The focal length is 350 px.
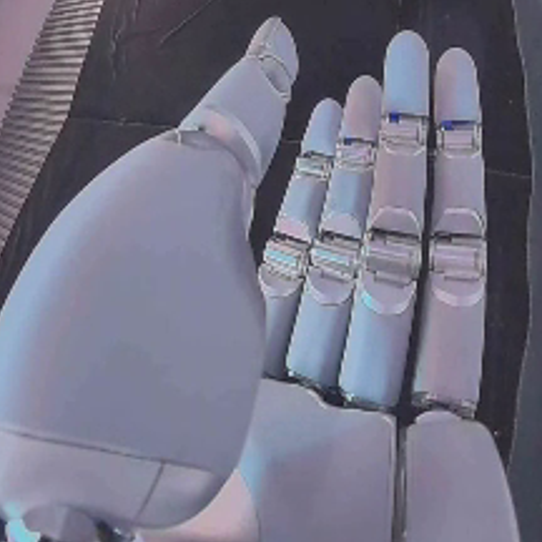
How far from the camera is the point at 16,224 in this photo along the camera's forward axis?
3.224ft

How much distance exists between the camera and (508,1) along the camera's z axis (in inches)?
23.91

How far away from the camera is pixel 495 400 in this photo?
0.577m

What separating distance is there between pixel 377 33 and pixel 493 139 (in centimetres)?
32.2

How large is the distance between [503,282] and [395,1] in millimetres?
561

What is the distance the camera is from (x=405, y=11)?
681 millimetres

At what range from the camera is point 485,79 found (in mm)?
619

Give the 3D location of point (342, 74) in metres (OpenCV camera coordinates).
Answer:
(0.171, -0.349, 0.710)

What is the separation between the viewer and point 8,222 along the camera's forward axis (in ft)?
3.377

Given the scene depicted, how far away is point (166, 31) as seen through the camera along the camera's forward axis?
0.897m

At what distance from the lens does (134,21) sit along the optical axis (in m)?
0.958

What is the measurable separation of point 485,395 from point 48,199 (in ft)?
4.067

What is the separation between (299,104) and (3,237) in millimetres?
1133

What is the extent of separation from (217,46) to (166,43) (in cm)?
18.7

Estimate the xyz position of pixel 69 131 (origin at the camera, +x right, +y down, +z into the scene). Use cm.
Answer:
(-68.7, -36.2, 97.6)

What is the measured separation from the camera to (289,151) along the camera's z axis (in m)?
0.713

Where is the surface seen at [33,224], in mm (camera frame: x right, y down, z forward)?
(-785, -94, 952)
